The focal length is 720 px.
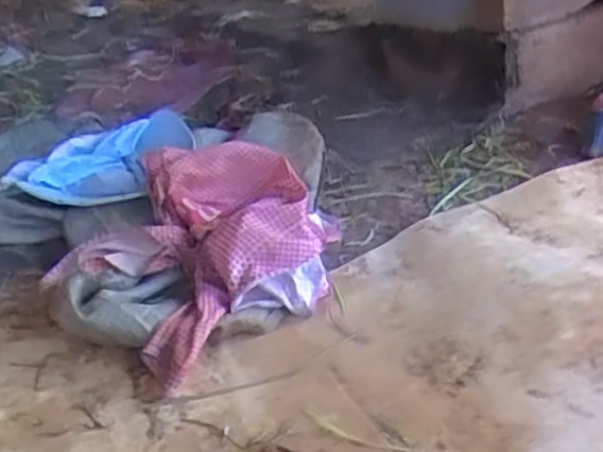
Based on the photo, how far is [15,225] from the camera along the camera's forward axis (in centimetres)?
128.8

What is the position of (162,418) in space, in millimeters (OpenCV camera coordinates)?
(-186, 259, 962)

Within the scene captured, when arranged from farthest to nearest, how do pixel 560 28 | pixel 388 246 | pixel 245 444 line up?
pixel 560 28 > pixel 388 246 > pixel 245 444

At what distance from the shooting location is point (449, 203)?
4.590 ft

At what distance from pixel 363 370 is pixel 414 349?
83 millimetres

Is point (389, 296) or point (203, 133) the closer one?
point (389, 296)

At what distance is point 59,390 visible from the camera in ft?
3.320

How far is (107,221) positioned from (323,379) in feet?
1.646

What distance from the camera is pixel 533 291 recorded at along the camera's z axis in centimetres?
109.4

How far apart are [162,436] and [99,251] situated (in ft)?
1.193

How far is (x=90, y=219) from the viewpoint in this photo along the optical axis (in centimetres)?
129.5

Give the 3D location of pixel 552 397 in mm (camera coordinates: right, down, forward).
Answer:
(315, 216, 922)

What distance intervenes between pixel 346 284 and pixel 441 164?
45.4 cm

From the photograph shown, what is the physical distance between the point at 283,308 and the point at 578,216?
1.923 feet

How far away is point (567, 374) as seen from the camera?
95.1cm

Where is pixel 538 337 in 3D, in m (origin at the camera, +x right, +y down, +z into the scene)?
(0.330, 0.156, 1.022)

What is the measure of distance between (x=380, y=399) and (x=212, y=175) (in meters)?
0.513

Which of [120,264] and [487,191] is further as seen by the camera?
[487,191]

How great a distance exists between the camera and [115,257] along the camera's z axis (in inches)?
45.44

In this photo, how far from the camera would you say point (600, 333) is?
3.317 feet

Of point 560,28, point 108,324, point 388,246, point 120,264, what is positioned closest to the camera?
point 108,324

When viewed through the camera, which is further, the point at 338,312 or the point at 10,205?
the point at 10,205

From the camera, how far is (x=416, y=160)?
1.536m
